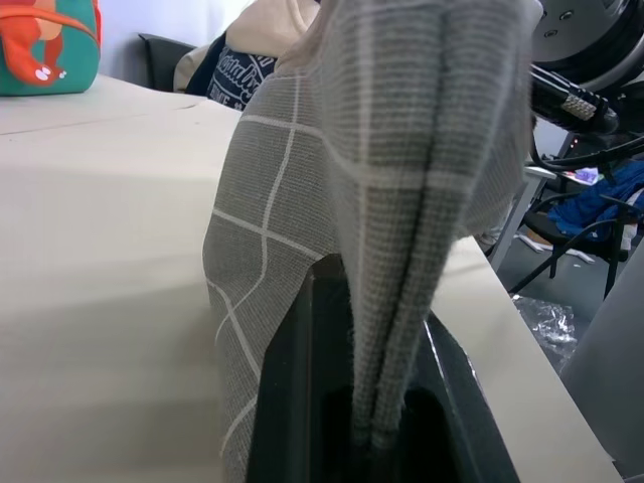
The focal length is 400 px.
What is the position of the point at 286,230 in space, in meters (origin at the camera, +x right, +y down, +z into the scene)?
(-0.009, -0.003, 0.111)

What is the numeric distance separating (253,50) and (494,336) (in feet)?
2.641

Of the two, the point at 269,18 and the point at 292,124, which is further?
the point at 269,18

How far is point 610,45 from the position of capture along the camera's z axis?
19.6cm

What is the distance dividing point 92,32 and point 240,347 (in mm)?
510

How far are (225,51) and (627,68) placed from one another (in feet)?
2.751

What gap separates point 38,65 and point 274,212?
447 millimetres

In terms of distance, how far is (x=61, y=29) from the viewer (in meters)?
0.424

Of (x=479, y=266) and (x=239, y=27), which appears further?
(x=239, y=27)

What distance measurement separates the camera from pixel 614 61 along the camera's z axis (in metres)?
0.200

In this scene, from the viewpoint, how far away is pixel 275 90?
0.122 meters

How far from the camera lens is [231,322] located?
0.122m

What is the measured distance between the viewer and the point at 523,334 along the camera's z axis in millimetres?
240

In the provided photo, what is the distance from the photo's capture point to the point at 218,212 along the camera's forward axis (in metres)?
0.146

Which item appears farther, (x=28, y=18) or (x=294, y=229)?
(x=28, y=18)

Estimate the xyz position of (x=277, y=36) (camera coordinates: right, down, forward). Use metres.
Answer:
(-0.089, -0.428, 0.815)

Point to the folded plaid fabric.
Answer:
(373, 171)

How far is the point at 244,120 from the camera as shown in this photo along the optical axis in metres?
0.136
